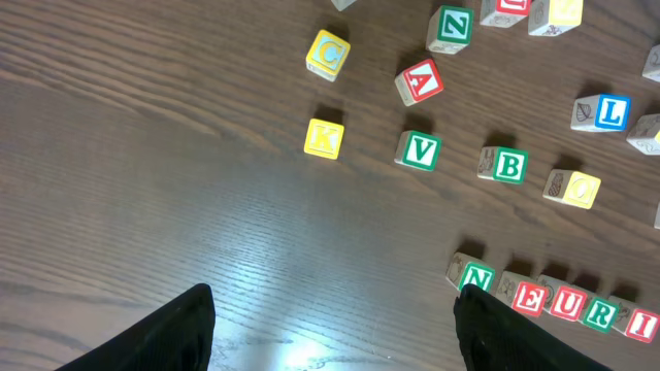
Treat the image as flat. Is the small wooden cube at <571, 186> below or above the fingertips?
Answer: In the image, the small wooden cube at <571, 186> is above the fingertips.
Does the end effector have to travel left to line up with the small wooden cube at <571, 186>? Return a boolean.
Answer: false
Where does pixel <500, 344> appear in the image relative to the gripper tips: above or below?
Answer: In the image, pixel <500, 344> is below the gripper tips.
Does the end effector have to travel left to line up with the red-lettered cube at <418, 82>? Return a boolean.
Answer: false
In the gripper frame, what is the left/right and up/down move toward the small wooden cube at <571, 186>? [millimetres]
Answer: It's 222 millimetres to the right and 63 millimetres down in the gripper's frame.
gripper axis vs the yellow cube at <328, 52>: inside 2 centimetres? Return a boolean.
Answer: false
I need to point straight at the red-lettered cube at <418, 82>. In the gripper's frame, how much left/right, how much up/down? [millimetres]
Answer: The sideways and vertical offset from the gripper's axis to the red-lettered cube at <418, 82> is 74 millimetres to the right and 25 millimetres up.
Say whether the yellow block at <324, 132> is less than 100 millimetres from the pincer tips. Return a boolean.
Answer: false
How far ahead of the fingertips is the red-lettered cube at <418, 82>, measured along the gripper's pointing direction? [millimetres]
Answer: The red-lettered cube at <418, 82> is 229 millimetres ahead.
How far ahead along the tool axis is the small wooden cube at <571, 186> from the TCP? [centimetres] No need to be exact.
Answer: 21 centimetres.
